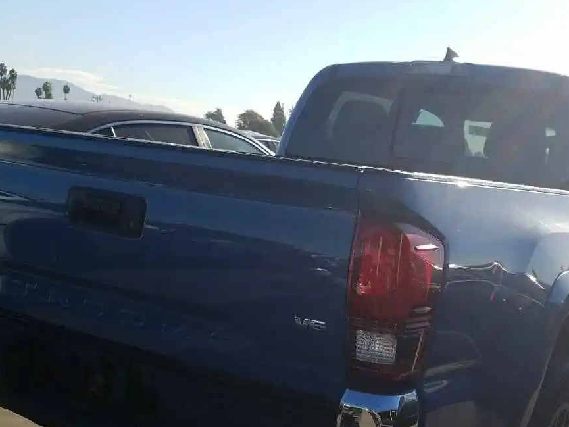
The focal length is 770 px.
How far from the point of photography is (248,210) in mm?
2246

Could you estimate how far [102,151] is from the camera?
2594mm

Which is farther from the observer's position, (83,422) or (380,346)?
(83,422)

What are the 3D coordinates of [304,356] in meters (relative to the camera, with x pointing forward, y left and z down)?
(2.13, -0.06, 0.40)

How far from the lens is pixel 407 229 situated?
2044 mm

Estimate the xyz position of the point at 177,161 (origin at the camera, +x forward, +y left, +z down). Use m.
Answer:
(2.41, 0.32, -0.16)

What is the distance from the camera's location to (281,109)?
4968 centimetres

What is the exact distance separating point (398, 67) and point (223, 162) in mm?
2033

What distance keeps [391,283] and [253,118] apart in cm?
2546

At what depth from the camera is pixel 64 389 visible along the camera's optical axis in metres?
2.63

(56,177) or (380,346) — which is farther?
(56,177)

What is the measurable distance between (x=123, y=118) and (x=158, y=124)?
327mm

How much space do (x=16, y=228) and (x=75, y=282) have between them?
345mm

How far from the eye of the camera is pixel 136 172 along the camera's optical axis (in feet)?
8.15

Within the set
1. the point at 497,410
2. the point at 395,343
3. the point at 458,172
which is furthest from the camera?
the point at 458,172

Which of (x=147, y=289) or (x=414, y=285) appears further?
(x=147, y=289)

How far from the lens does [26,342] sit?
8.86ft

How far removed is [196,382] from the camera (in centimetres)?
231

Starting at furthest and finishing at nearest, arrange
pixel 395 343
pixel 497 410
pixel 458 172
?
pixel 458 172
pixel 497 410
pixel 395 343

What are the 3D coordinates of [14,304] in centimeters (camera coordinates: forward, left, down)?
(283, 96, 33)

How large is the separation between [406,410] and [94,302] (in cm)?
113

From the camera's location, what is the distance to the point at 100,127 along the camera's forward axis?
588cm

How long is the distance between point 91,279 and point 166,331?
36cm
